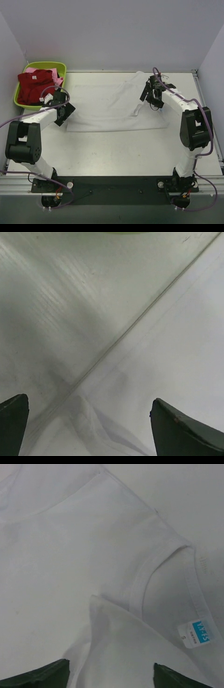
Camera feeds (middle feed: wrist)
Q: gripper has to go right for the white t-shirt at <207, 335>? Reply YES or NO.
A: YES
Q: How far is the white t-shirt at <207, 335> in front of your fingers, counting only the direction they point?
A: Approx. 6.5 centimeters
